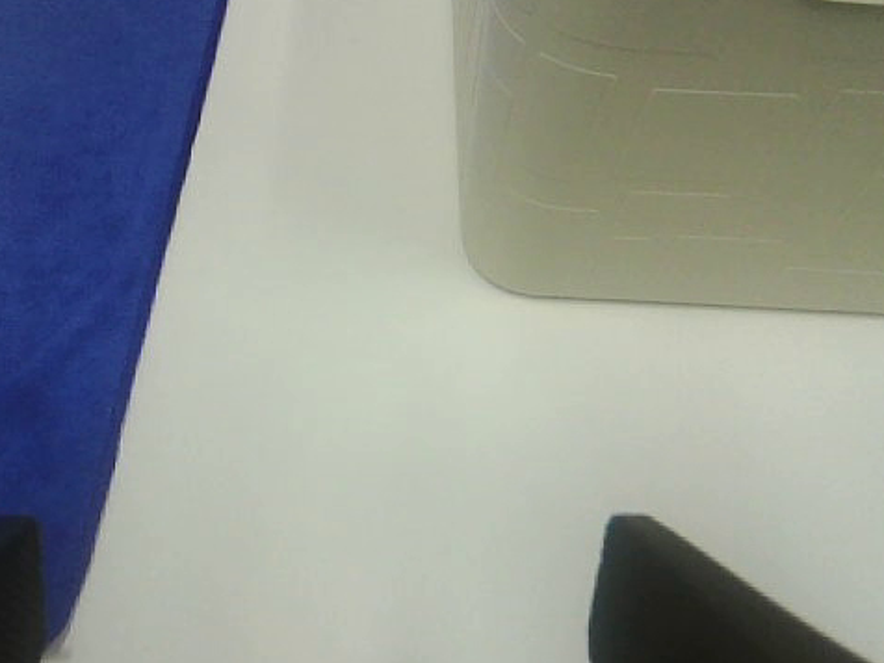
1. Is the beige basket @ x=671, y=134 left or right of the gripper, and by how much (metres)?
About 0.12 metres to the right, I think.
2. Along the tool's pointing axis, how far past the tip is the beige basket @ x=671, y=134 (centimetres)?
Estimated 21 centimetres.
